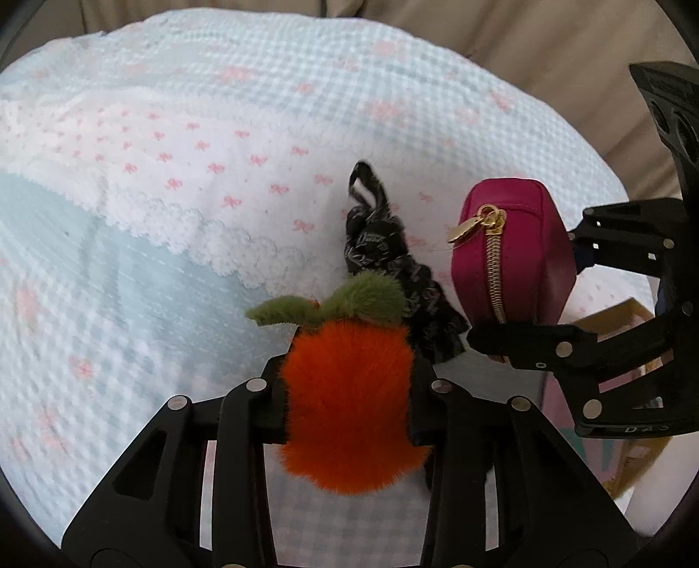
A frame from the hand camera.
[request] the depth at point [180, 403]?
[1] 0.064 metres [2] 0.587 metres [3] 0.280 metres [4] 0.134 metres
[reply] [1]
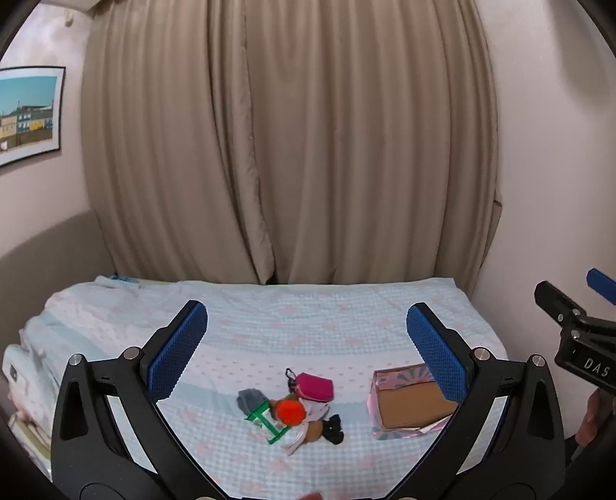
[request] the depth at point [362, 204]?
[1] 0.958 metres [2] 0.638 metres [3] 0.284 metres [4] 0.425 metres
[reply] [1]
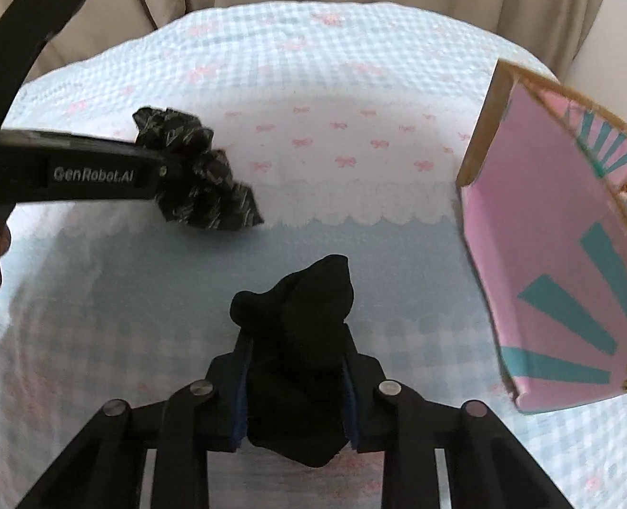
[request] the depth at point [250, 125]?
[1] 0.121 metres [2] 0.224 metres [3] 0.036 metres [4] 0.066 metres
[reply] [2]
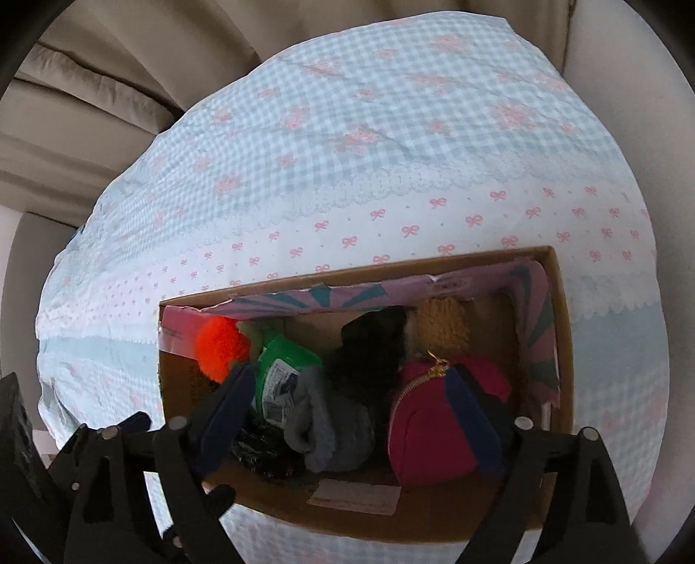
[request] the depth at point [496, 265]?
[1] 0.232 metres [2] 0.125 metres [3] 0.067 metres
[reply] [2]
